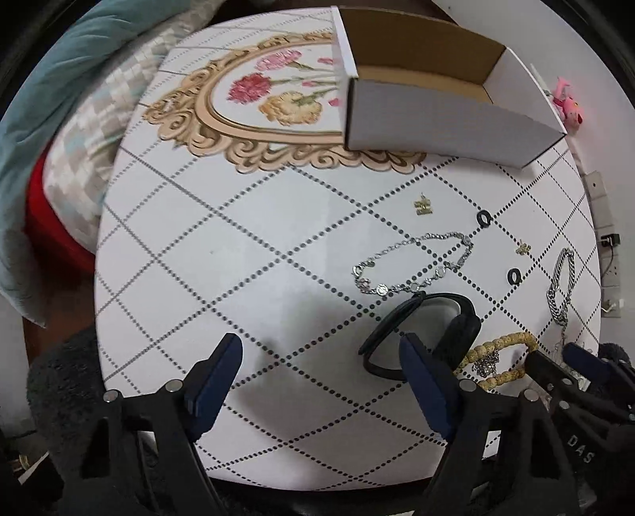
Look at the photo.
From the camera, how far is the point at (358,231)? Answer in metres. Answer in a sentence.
The point at (358,231) lies at roughly 0.158m from the camera.

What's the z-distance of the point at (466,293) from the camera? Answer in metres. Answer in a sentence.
The camera sees the point at (466,293) at a depth of 0.151m.

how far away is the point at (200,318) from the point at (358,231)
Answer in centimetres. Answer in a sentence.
The point at (358,231) and the point at (200,318) are 12.5cm apart.

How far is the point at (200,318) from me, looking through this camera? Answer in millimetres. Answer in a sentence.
From the viewpoint of this photo, the point at (200,318) is 156mm away.

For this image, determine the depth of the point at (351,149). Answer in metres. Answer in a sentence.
Along the camera's viewing axis, the point at (351,149) is 0.164m out.

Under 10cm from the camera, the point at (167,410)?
Yes.

